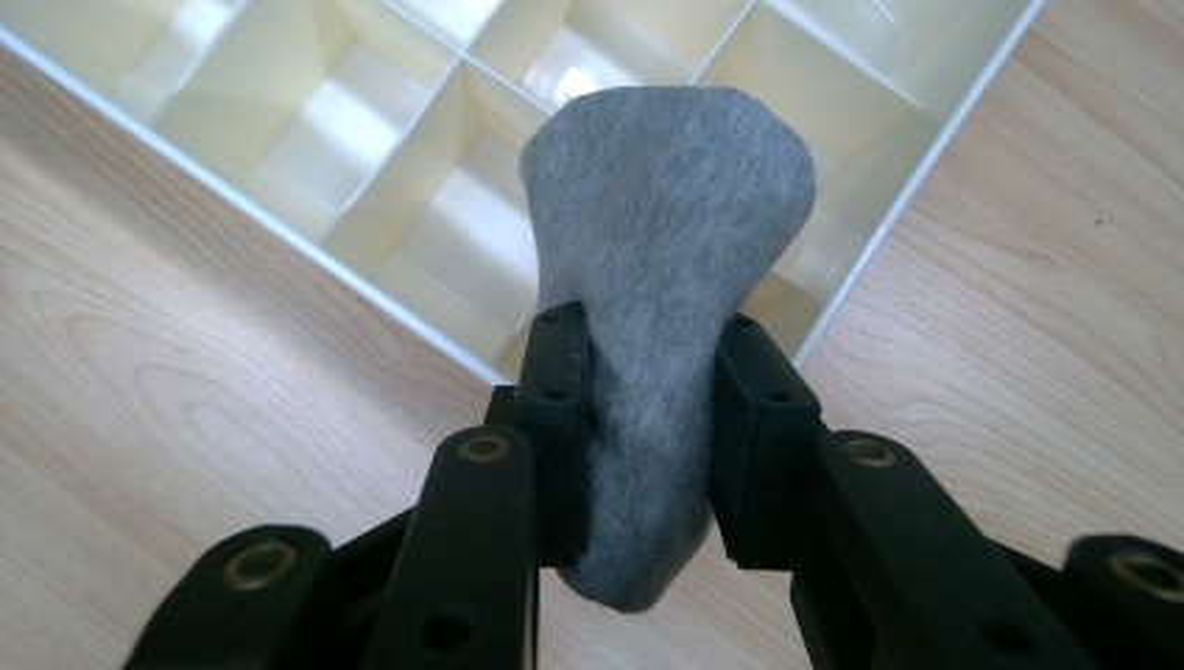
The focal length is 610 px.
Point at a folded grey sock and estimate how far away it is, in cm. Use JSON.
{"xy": [657, 294], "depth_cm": 8.6}
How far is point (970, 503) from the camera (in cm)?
21.5
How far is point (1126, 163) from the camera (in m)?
0.227
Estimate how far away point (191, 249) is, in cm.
21.2
